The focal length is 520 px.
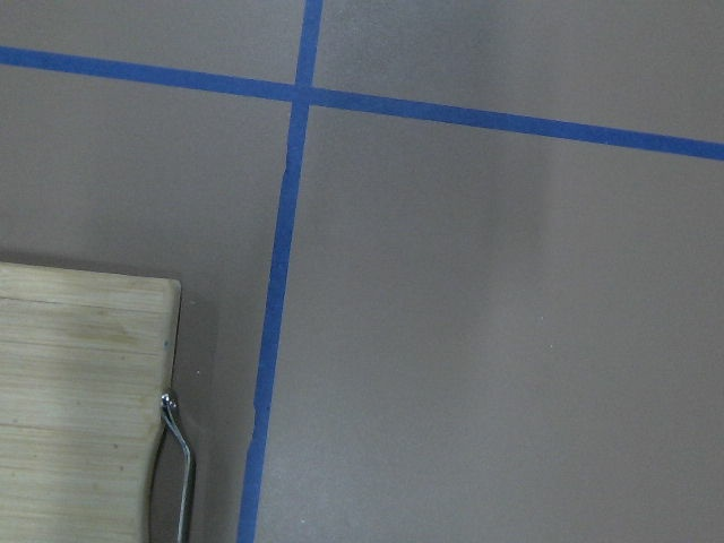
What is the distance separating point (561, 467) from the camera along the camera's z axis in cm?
31.5

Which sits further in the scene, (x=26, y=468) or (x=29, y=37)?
(x=29, y=37)

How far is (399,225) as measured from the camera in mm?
313

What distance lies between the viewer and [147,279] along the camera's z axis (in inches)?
11.39

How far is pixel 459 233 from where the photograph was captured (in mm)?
315

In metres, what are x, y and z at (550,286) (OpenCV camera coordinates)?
(0.113, 0.010, 0.318)

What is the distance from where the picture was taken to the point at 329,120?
31.2cm

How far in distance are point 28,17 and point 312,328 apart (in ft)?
0.808

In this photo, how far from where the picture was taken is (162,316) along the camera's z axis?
0.943ft

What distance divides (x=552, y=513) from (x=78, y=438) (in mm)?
275

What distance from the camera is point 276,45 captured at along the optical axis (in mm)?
311

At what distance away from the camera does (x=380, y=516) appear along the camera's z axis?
30.8 centimetres

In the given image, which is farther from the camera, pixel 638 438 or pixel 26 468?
pixel 638 438

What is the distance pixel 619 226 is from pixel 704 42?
130 millimetres

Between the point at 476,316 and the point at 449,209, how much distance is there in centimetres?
6.6

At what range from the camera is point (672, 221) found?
32.3 cm

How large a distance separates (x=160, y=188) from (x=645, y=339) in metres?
0.305

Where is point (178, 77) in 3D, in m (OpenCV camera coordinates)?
(-0.109, -0.113, 0.307)

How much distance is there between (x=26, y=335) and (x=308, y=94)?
20.7 cm

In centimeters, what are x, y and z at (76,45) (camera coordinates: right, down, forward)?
(-16.8, -13.1, 30.5)
